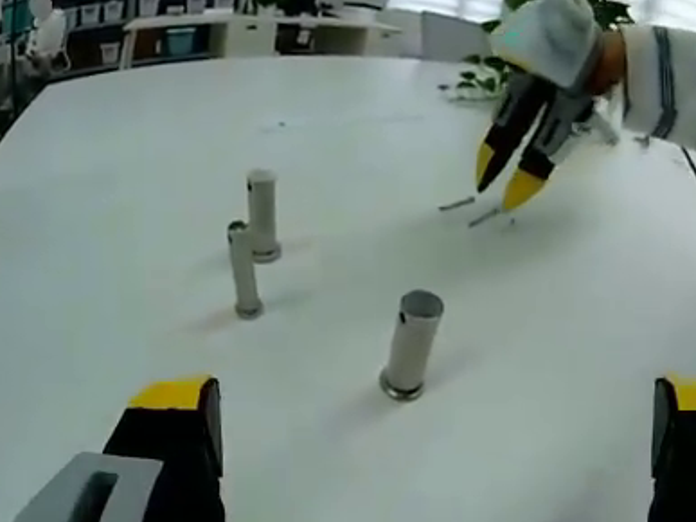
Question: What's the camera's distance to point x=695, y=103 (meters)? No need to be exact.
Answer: 0.19

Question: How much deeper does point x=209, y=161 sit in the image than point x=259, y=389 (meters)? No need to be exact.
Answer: 0.21

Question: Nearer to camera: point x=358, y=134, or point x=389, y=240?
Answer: point x=389, y=240

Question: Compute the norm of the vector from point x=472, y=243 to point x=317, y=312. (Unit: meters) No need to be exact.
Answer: 0.16

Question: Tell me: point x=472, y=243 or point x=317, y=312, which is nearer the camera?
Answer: point x=317, y=312

